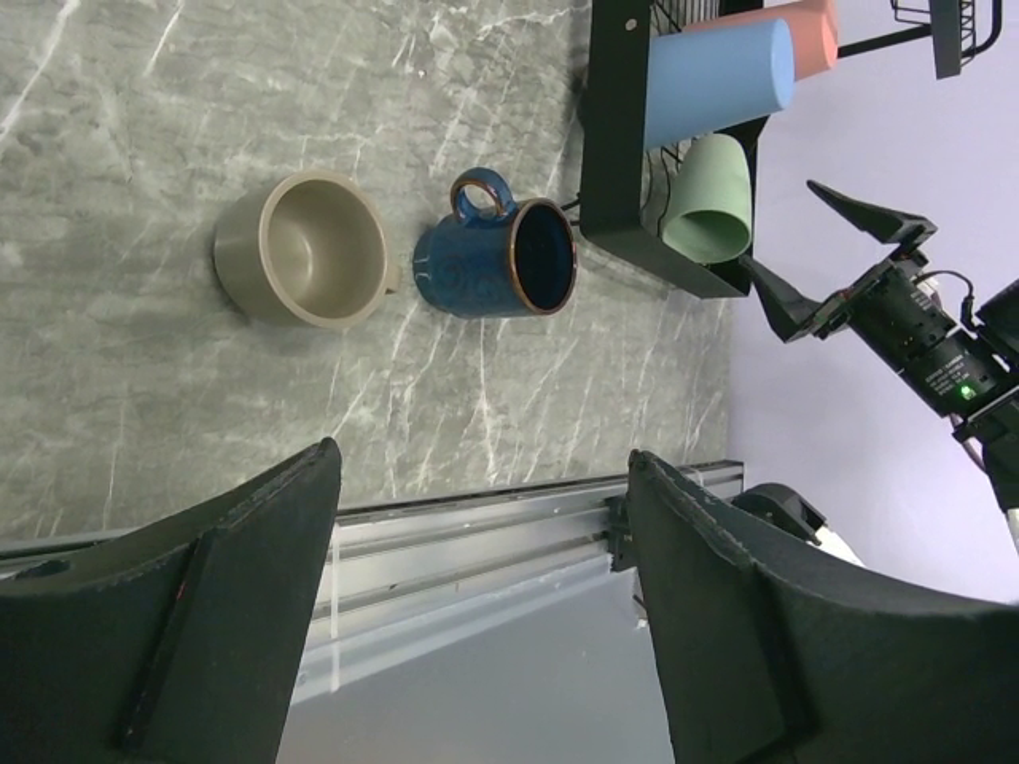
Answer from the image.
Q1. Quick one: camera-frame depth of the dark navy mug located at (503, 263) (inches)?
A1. 12.7 in

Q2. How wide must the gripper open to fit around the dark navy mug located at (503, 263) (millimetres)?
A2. 85 mm

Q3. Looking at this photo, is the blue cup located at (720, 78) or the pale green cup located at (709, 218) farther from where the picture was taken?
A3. the pale green cup

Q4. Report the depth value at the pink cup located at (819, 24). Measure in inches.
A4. 21.1 in

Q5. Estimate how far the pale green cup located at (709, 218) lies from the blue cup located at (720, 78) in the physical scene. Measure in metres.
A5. 0.173 m

